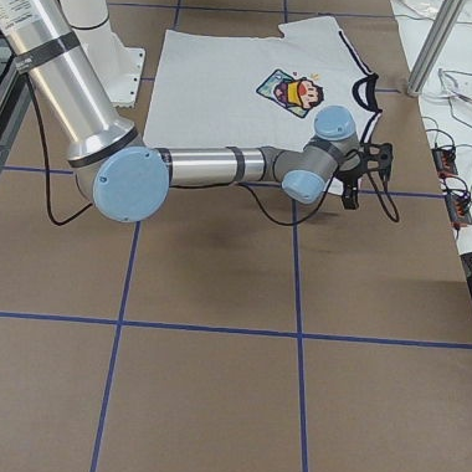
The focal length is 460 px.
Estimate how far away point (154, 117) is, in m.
1.380
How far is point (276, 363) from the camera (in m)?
0.971
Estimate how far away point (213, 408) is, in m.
0.923
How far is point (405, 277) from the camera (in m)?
1.088
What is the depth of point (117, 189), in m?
0.663
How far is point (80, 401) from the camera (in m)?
0.932
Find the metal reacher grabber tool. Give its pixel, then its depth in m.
(449, 85), 1.621 m
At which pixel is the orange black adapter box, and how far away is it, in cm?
(444, 158), 138.4 cm
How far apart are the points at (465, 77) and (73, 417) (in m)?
1.647
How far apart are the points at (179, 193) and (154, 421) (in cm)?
55.2
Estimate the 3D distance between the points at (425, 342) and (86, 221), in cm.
84.4
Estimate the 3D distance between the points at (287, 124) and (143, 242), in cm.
56.0
